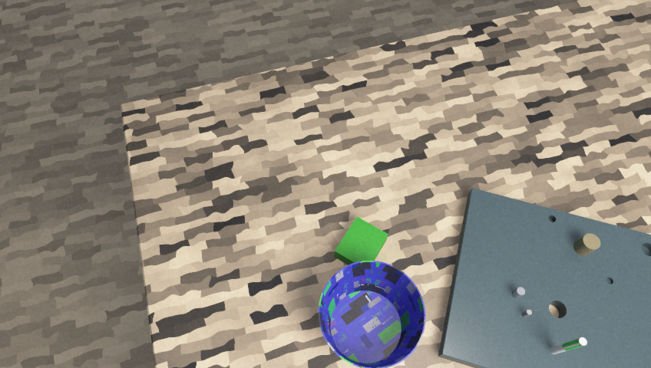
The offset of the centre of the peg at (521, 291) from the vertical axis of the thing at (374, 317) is 6 inches.
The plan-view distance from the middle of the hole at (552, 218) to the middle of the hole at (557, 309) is 4 inches.
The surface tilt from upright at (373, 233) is 90 deg.
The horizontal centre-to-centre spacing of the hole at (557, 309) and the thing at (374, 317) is 7 inches.
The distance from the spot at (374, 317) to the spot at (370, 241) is 3 inches.
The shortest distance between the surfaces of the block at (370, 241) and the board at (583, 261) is 3 inches.
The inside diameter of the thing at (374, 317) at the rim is 3 inches.
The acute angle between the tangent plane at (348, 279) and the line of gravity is 9 deg.
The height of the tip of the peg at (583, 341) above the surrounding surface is 2 inches.
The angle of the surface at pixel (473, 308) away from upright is 90 deg.
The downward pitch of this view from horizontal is 63 deg.
